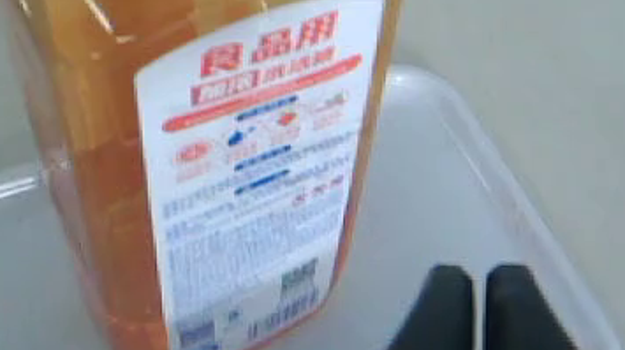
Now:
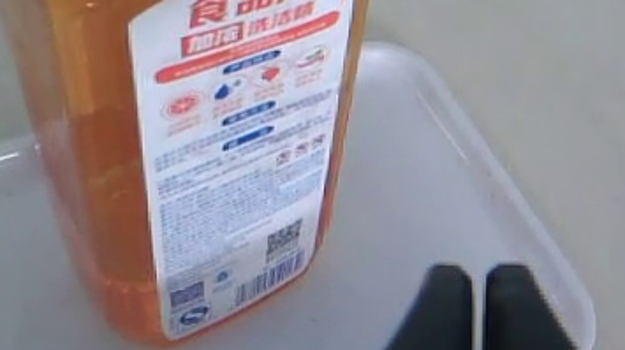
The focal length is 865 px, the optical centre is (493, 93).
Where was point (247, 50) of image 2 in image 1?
[262, 96]
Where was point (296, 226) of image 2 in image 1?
[311, 264]
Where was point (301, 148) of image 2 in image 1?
[318, 190]
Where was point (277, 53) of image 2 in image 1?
[294, 99]
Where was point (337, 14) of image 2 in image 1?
[358, 59]
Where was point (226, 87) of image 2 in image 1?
[239, 133]
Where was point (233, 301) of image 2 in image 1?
[245, 339]
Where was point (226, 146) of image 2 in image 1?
[238, 191]
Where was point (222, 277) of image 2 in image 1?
[233, 316]
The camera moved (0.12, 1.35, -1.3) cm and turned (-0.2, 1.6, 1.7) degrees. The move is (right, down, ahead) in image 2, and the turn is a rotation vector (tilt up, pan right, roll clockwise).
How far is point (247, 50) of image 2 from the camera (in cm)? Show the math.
Match in image 1: (262, 96)
Lens distortion: small
Corrected for the turn = (262, 96) rotated by (0.2, -1.6, -1.7) degrees = (236, 100)
Parallax in y = 100 - 50 = 50 px
Pixels from centre = 100 - 93 = 7 px
Depth = (focal length × move down - pixels from centre × move ahead) / parallax = (865 × 1.35 - 7 × (-1.3)) / 50 = (1167.75 - (-9.1)) / 50 = 1176.85 / 50 = 23.5 cm
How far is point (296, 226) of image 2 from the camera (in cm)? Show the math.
Match in image 1: (311, 264)
Lens distortion: small
Corrected for the turn = (311, 264) rotated by (0.2, -1.6, -1.7) degrees = (291, 268)
Parallax in y = 268 - 226 = 42 px
Pixels from centre = 268 - 93 = 175 px
Depth = (focal length × move down - pixels from centre × move ahead) / parallax = (865 × 1.35 - 175 × (-1.3)) / 42 = (1167.75 - (-227.5)) / 42 = 1395.25 / 42 = 33.2 cm
